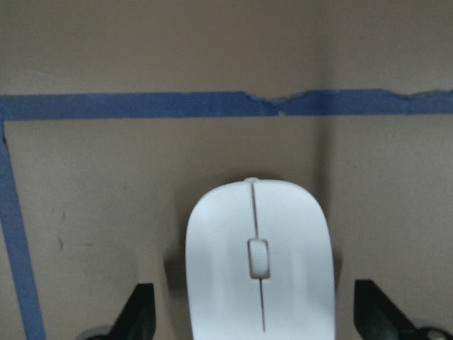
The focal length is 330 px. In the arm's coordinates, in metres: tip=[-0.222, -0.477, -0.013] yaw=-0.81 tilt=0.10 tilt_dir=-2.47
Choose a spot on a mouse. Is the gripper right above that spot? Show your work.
Mouse: at (260, 261)
Where the gripper would land: (252, 288)
Gap right in the image ≈ 0.001 m
Gap up in the image ≈ 0.029 m
Image right, in the arm's axes = (cos(yaw), sin(yaw)) = (cos(-0.81), sin(-0.81)) = (0.689, -0.724)
Image up, in the arm's axes = (-sin(yaw), cos(yaw)) = (0.724, 0.689)
Move = gap right × image right + gap up × image up = 0.001 × (0.689, -0.724) + 0.029 × (0.724, 0.689) = (0.022, 0.019) m
Target = tip + move = (-0.222, -0.477) + (0.022, 0.019) = (-0.200, -0.458) m
Distance to move = √(0.022² + 0.019²) = 0.029 m
Lined up (within 0.02 m)? 0.029 ≥ 0.02, so no
